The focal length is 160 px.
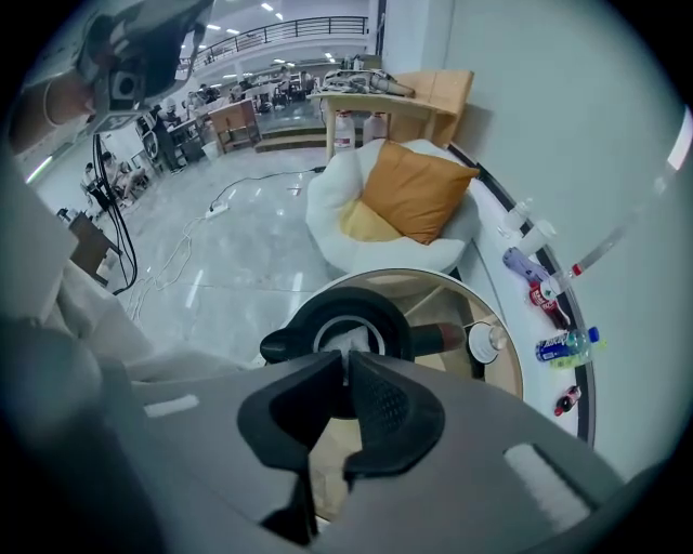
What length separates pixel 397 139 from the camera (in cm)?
149.2

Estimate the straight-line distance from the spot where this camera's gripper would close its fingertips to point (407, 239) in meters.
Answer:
0.697

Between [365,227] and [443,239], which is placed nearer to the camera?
[443,239]

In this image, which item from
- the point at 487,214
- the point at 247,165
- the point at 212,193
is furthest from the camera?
the point at 247,165

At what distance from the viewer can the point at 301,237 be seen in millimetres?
1026

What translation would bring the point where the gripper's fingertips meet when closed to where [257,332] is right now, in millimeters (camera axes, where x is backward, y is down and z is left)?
(-619, 248, 432)

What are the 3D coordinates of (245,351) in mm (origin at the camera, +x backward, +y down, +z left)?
(-675, 384, 487)

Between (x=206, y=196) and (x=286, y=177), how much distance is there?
94.4cm

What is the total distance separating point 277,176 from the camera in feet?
4.743

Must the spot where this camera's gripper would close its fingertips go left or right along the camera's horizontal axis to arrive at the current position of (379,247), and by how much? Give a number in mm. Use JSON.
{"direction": "right", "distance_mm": 156}

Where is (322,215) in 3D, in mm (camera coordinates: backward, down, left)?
(-842, -298, 128)

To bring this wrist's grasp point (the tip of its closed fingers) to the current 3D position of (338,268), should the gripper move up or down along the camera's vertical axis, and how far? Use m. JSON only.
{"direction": "up", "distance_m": 0.066}

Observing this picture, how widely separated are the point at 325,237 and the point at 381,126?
5.720ft

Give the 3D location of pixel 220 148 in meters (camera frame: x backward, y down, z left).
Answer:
(-1.982, -2.096, 2.140)

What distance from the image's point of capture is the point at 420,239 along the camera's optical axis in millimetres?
663

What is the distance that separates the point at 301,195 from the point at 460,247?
1200mm

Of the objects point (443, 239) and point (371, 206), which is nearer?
point (443, 239)

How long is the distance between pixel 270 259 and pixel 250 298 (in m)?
0.262

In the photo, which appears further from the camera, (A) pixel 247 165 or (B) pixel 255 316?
(A) pixel 247 165

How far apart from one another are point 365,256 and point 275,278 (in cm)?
52.0

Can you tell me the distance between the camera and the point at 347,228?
2.731 ft

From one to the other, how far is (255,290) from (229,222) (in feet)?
2.363

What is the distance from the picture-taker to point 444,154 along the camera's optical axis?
0.649 metres

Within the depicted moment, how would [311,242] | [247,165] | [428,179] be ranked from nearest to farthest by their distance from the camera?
[428,179], [311,242], [247,165]

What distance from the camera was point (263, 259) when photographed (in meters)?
0.943

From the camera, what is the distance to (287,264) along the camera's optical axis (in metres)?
0.923

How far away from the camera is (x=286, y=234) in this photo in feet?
3.422
